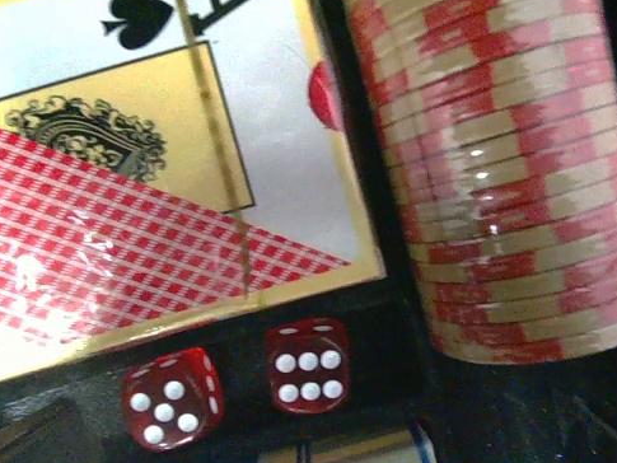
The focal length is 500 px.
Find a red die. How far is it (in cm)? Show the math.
Pixel: (172, 393)
Edge pixels: (124, 417), (220, 385)
Size in pixels = √((220 − 124)² + (417 − 385)²) = 101 px
Physical size ≈ 1.9 cm
Depth = focal length × physical size / size in pixels = 500 × 1.9 / 101 = 9.4 cm
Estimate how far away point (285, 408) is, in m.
0.096
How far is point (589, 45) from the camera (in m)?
0.070
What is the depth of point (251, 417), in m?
0.106
